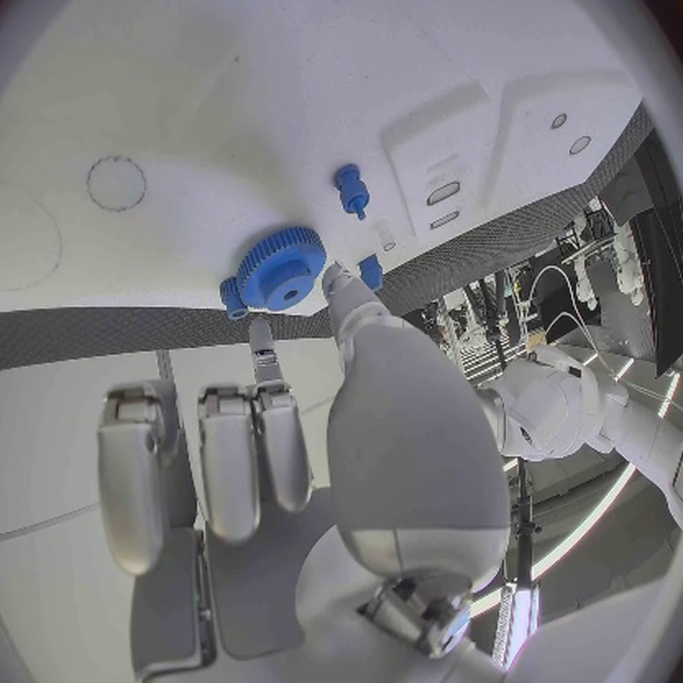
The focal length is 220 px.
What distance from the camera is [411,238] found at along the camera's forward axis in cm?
19.8

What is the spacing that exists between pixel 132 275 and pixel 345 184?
0.125 metres

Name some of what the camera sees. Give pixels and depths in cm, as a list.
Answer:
- gear (278, 270): 13.2 cm

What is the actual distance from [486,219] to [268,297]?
0.218m

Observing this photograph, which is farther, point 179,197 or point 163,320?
point 163,320

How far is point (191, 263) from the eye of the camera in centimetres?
11.1

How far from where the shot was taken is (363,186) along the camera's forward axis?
10.1 cm

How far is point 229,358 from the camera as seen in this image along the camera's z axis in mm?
953

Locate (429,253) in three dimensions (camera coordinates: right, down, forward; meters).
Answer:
(0.111, -0.088, 0.261)

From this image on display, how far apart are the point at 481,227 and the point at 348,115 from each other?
22.8cm

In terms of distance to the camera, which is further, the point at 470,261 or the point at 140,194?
the point at 470,261

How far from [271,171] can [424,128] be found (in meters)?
0.070

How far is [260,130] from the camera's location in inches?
2.56

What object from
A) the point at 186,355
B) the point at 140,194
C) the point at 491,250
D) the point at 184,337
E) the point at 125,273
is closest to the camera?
the point at 140,194

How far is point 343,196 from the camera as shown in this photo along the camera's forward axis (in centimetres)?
10.1

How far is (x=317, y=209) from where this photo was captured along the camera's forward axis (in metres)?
0.121

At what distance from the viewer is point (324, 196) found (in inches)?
4.46

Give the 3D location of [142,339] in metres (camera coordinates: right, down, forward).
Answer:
(-0.196, -0.006, 0.163)
